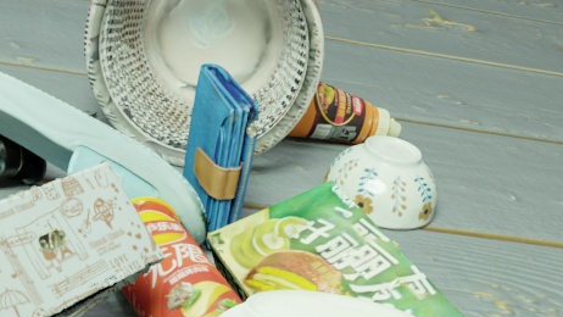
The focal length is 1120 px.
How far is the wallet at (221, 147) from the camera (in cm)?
96.1
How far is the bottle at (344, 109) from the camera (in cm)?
121.1
